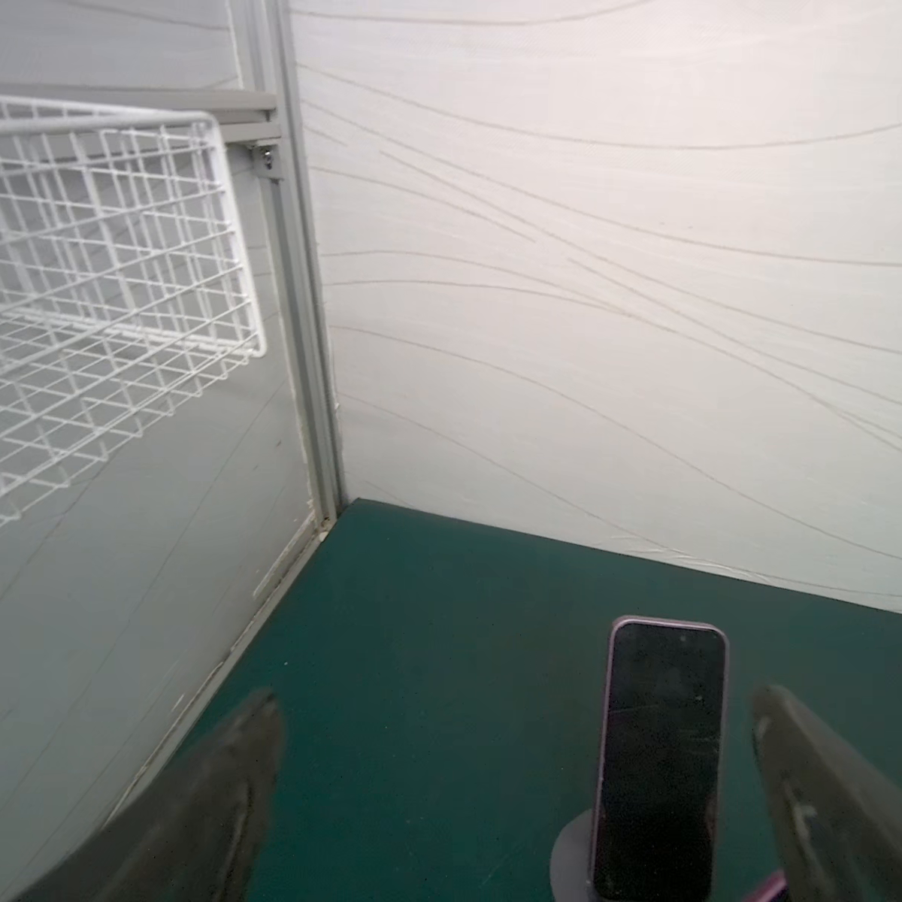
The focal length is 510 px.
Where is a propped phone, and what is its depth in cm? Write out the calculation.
Location: (652, 837)
Opposite edges: (600, 757), (718, 765)
Apparent size = sqrt((718 - 600)^2 + (765 - 757)^2) = 118 px
True size: about 7.0 cm
Distance from the camera = focal length * true size / apparent size = 510 * 7.0 / 118 = 30.3 cm
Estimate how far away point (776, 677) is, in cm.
47.5
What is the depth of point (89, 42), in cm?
28.8
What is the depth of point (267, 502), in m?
0.53
